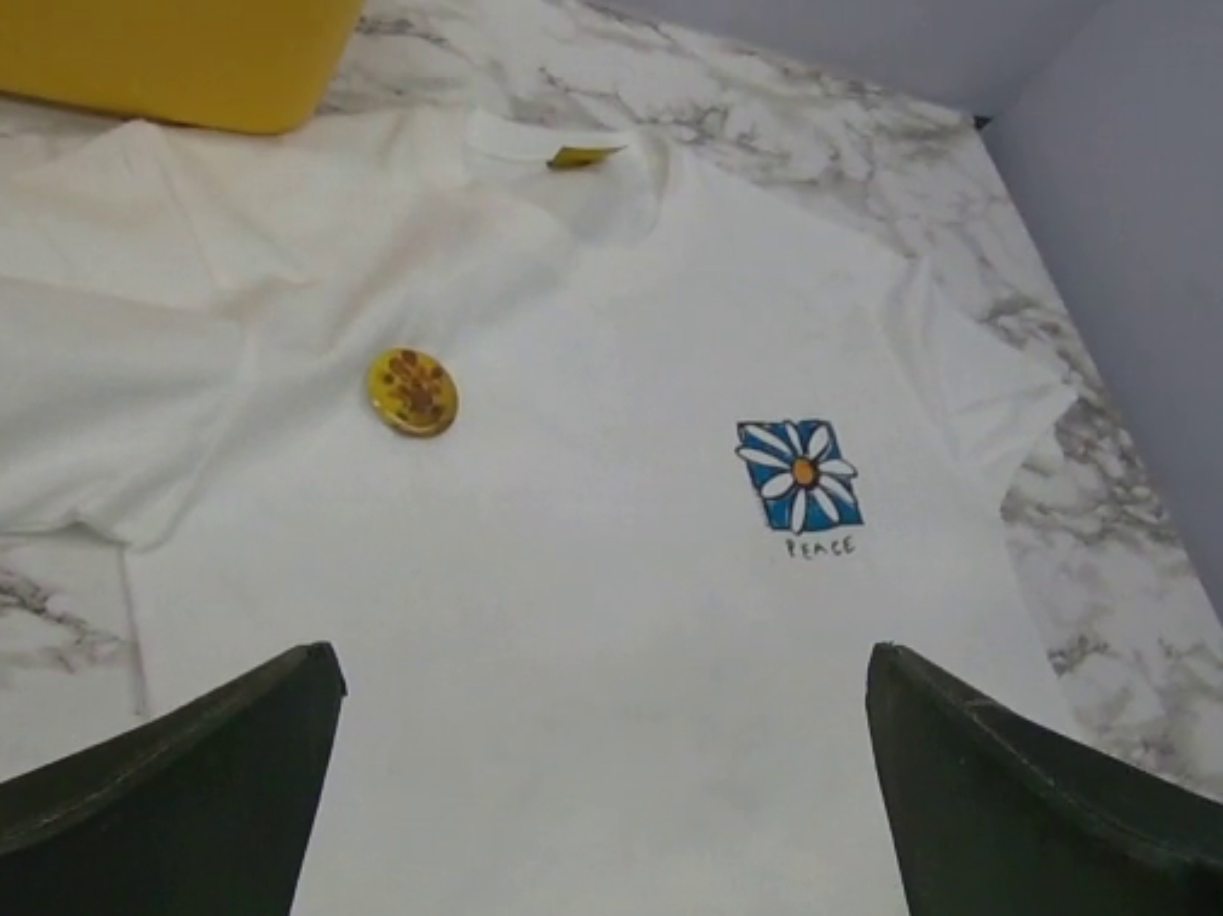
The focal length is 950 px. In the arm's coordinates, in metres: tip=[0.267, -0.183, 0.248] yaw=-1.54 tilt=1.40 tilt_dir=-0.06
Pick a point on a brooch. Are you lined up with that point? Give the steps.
Brooch: at (412, 392)
Where the gripper would land if lowered vertically: (305, 890)
Offset right in the picture ~ 0.011 m
Offset up in the picture ~ 0.216 m
Picture right, in the arm's axes = (cos(yaw), sin(yaw)) = (cos(-1.54), sin(-1.54)) = (0.031, -1.000)
Picture up, in the arm's axes = (-sin(yaw), cos(yaw)) = (1.000, 0.031)
Move = offset right * picture right + offset up * picture up = 0.011 * (0.031, -1.000) + 0.216 * (1.000, 0.031) = (0.216, -0.004) m
Goal = tip + move = (0.267, -0.183) + (0.216, -0.004) = (0.483, -0.187) m
Length of the move = sqrt(0.216**2 + (-0.004)**2) = 0.216 m
Lined up (within 0.02 m)? 0.216 >= 0.02, so no
